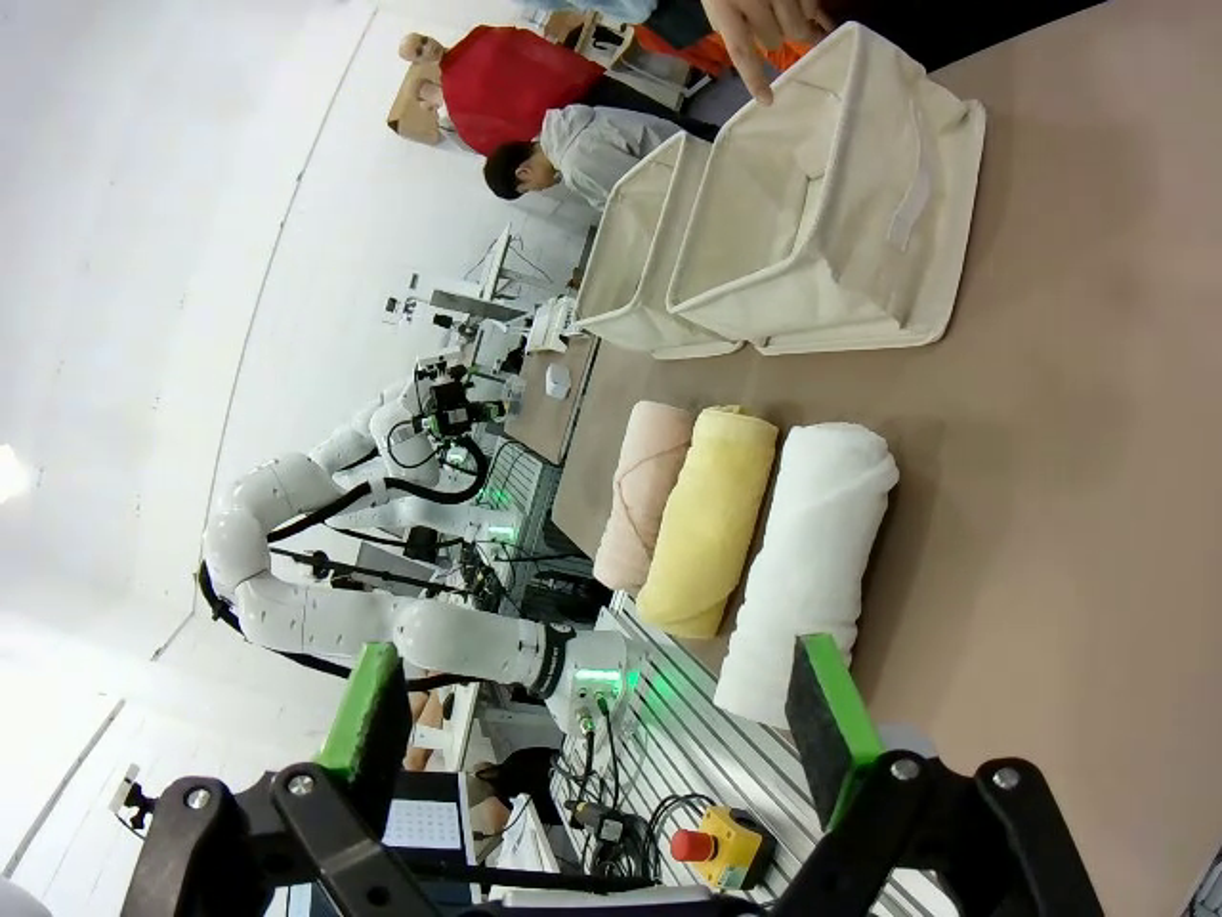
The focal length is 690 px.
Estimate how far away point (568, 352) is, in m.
2.22
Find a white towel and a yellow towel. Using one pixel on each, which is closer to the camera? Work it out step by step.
White towel: pixel (837, 472), depth ≈ 44.1 cm
Yellow towel: pixel (715, 501), depth ≈ 61.5 cm
Compare the depths: 44.1 < 61.5
Closer to the camera: white towel
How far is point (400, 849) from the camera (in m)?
1.13
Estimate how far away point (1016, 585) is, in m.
0.35
